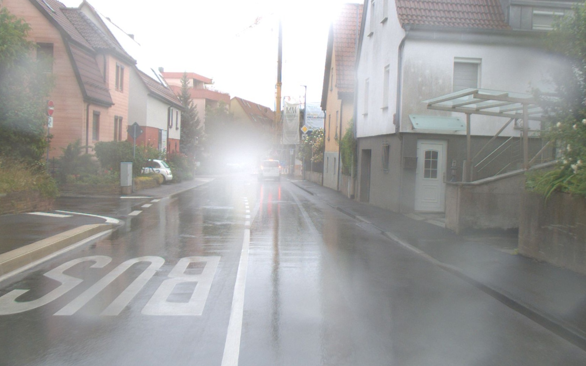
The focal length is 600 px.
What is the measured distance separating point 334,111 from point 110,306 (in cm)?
2962

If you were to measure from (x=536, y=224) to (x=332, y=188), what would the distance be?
24.9 meters

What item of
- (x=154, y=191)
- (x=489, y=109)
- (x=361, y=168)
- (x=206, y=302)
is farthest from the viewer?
(x=154, y=191)

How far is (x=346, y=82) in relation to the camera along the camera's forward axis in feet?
105

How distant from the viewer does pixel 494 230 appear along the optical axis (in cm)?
1266

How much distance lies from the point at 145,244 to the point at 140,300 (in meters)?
36.9

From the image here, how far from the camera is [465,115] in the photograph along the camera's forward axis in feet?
58.4

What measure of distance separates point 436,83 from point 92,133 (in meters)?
18.1

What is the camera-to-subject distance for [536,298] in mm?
6511

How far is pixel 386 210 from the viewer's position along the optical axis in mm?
18563

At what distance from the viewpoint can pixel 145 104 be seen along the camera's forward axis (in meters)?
42.3

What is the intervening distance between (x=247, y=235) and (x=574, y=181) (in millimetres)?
6985

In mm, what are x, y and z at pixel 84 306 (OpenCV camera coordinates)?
(-2228, 1258, 6550)

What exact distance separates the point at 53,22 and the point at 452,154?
1927cm

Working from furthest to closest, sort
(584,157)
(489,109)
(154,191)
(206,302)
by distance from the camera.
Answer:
1. (154,191)
2. (489,109)
3. (584,157)
4. (206,302)

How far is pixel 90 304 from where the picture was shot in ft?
21.6

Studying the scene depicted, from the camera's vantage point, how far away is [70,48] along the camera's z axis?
27.9 meters

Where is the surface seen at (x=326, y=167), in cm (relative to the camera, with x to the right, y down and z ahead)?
(213, -92, 3825)

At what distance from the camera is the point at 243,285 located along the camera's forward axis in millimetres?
7601

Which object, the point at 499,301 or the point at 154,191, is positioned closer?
the point at 499,301

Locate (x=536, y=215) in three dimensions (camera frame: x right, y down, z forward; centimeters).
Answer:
(376, 47, 922)

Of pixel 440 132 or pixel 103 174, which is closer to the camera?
pixel 440 132

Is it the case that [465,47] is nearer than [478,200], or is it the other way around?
[478,200]
